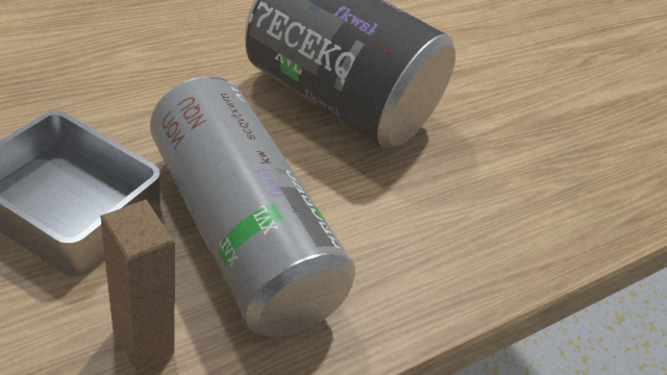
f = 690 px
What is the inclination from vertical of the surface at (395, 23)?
85°
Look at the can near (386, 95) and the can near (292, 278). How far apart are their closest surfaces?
4 cm
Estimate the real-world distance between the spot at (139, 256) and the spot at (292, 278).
7 cm
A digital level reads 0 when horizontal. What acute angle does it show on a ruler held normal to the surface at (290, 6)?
47°
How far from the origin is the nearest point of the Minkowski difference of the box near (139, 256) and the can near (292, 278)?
3 cm
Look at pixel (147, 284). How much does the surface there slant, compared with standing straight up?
0°
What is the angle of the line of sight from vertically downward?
46°
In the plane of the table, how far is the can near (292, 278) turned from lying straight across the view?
62°
